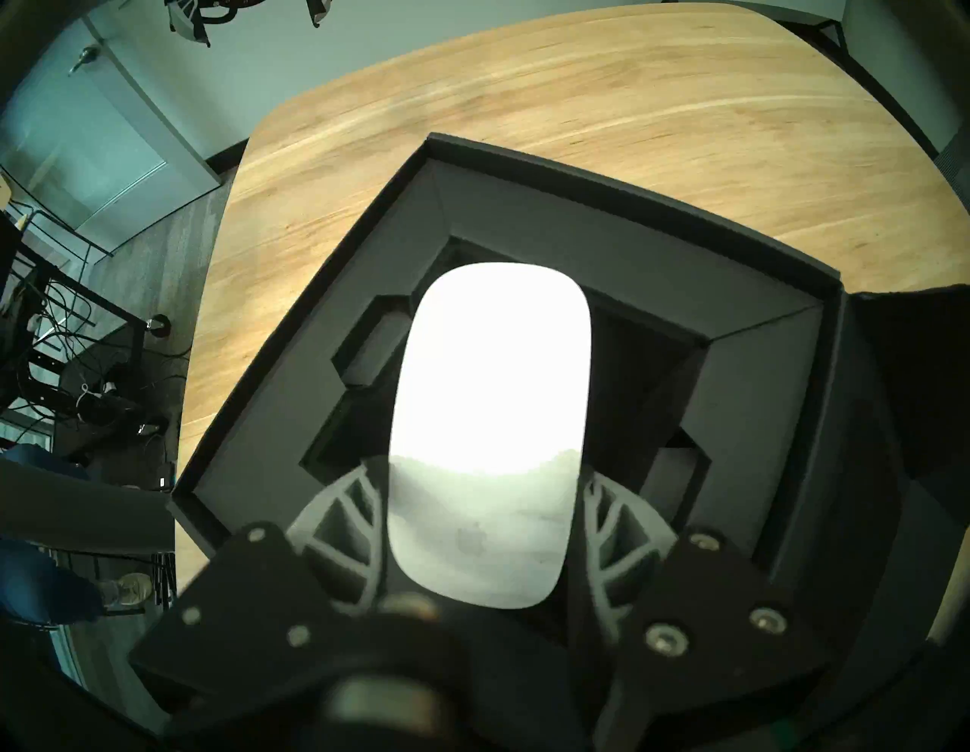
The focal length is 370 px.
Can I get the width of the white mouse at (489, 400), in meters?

Something like 0.057 meters.

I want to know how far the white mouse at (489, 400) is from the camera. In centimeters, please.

10.9 centimeters.

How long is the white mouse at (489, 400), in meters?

Approximately 0.108 meters.

